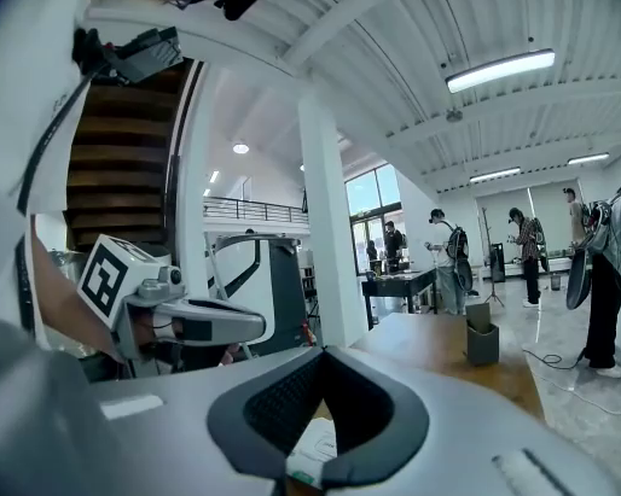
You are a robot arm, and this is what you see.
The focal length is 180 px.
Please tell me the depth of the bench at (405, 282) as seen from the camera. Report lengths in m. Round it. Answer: 1.38 meters
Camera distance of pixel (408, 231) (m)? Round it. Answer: 5.44 meters
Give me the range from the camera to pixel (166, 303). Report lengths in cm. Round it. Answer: 15 centimeters
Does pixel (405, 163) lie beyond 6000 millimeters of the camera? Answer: no
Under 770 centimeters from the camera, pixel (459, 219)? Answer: yes
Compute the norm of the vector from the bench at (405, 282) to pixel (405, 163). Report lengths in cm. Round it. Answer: 272 centimeters
